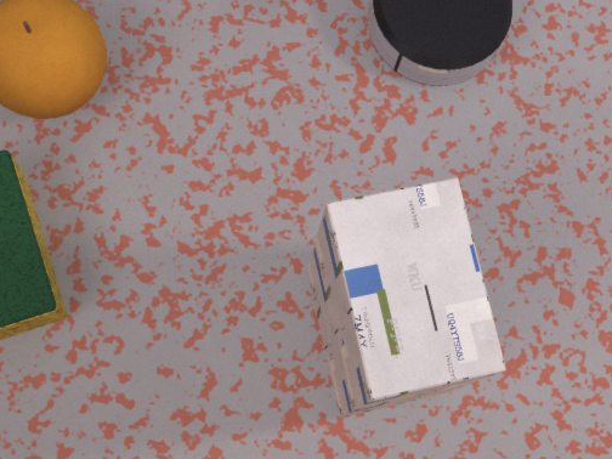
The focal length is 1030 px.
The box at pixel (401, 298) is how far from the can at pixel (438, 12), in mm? 230 millimetres
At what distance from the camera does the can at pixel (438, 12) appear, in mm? 606 millimetres
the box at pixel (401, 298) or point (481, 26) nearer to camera The box at pixel (401, 298)
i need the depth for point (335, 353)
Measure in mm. 538 millimetres
